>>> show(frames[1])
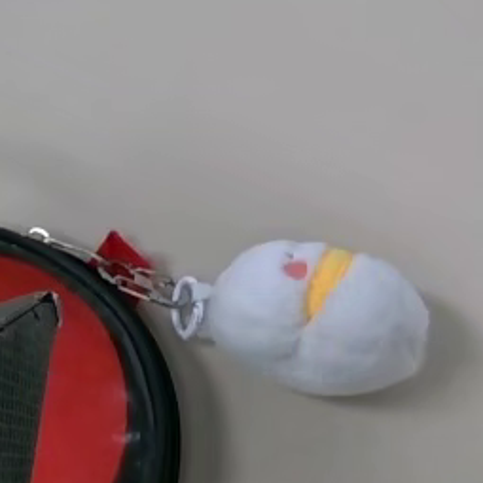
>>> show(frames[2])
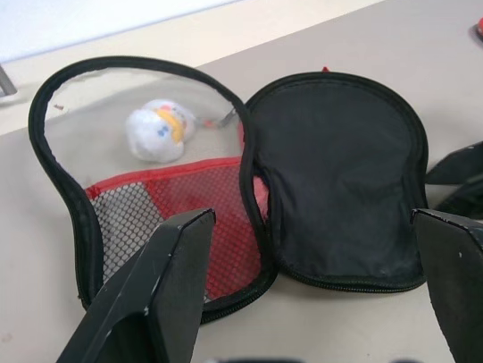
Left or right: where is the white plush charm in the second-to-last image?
right
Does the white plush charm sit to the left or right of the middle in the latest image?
left
